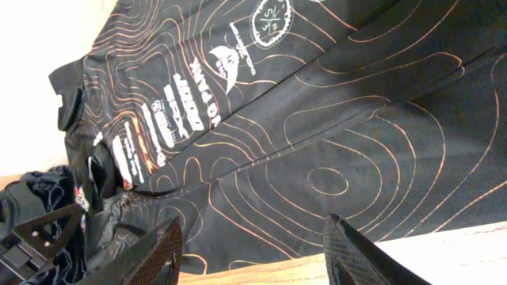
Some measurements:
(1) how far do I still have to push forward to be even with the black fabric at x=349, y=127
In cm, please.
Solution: around 8.6 cm
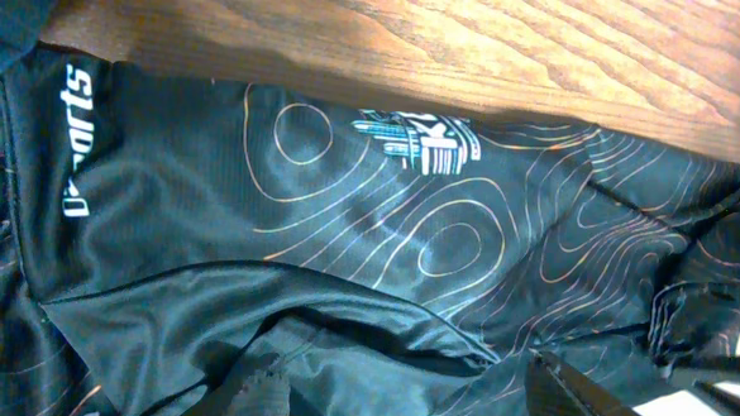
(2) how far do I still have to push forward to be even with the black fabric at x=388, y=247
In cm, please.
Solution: around 10.6 cm
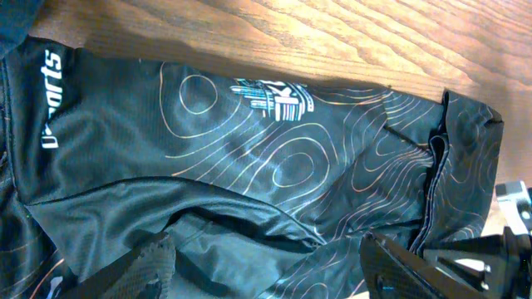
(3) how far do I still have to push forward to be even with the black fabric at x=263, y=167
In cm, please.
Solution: around 11.1 cm
